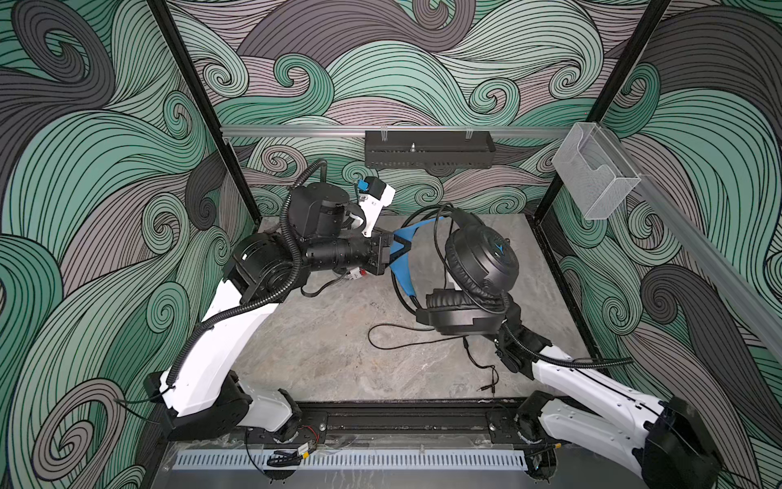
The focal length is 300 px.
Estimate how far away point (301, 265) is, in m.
0.37
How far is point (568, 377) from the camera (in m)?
0.51
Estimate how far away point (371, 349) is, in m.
0.89
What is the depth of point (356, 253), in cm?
44.4
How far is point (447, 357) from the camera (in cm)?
87.4
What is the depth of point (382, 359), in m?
0.86
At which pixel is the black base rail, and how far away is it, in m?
(422, 417), 0.779 m
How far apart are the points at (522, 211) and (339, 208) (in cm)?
112.0
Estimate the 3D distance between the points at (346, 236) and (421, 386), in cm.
57.7
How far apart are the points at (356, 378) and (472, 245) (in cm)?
63.6
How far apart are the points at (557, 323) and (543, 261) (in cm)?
25.7
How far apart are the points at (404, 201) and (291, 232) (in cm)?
89.0
